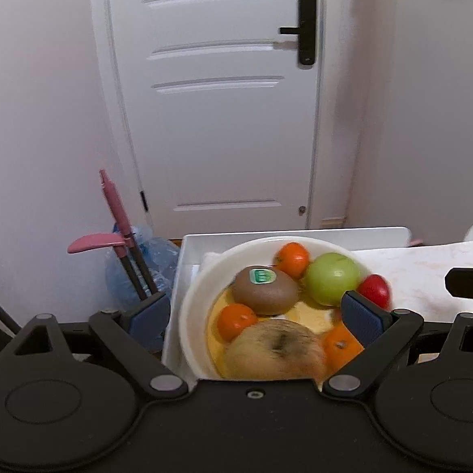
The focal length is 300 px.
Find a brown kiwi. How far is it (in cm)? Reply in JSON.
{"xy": [265, 289], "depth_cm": 26.5}
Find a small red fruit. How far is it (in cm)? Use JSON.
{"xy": [375, 287], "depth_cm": 25.6}
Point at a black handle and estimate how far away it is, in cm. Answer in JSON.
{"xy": [308, 2], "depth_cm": 80.8}
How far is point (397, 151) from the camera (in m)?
0.870
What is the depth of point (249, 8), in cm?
83.3
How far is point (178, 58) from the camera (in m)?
0.935
